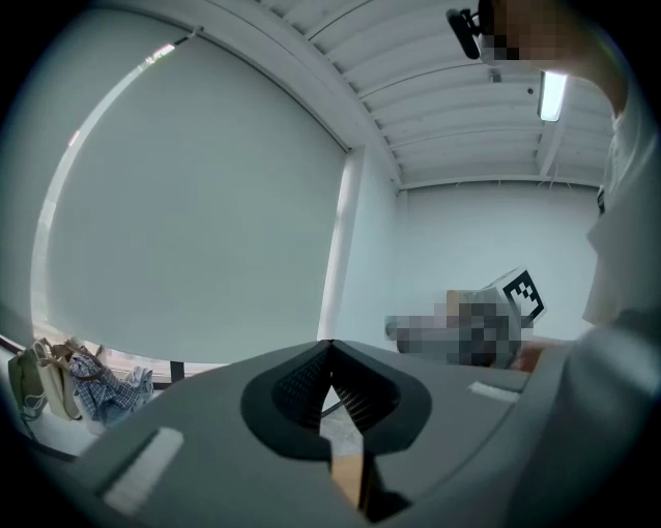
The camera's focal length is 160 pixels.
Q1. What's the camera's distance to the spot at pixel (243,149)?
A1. 0.71m

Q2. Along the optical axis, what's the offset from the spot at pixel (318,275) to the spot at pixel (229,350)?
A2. -0.48m

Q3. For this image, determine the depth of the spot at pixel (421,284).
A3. 1.71m

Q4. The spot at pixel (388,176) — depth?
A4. 1.80m

